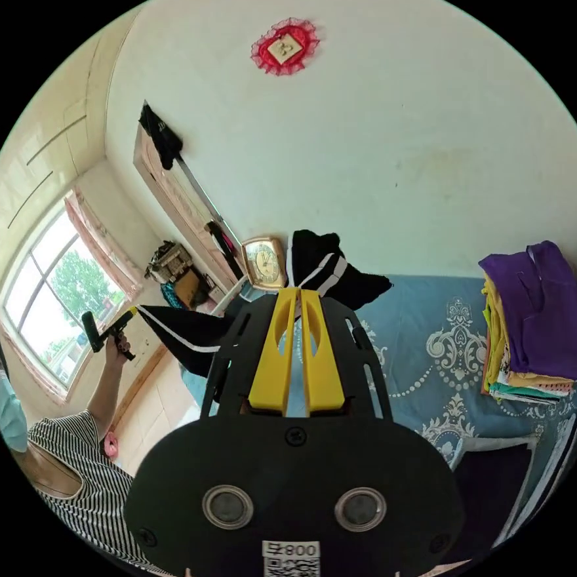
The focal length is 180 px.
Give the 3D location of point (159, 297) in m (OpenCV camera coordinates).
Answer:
(-2.116, 0.125, 2.578)

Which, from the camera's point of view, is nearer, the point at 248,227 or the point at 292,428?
the point at 292,428

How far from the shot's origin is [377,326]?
2.022 feet

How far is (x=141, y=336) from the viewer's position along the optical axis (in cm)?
248.0

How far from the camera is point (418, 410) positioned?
34.8cm

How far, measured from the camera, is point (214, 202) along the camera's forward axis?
1.119 m

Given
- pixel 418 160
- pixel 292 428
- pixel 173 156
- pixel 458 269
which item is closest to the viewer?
pixel 292 428

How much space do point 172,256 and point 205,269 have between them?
0.442 m

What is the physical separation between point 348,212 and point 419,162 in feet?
1.092

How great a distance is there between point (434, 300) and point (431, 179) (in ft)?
1.391

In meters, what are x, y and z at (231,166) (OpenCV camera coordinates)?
(-0.296, -0.627, 0.805)

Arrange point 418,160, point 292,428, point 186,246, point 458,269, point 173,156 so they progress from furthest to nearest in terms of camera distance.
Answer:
point 186,246, point 173,156, point 458,269, point 418,160, point 292,428

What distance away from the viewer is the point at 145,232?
229.5 cm

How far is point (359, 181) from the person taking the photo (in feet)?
1.826

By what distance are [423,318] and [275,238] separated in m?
0.819

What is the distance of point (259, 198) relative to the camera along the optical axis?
0.879m

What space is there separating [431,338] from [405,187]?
0.502 metres

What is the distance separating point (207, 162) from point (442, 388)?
4.722 feet

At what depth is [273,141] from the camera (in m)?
0.605

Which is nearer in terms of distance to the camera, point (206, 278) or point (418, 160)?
point (418, 160)

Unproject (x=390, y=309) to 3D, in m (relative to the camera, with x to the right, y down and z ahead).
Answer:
(0.389, 0.079, 0.632)

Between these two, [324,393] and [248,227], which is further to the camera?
[248,227]

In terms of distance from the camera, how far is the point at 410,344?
50.1 cm
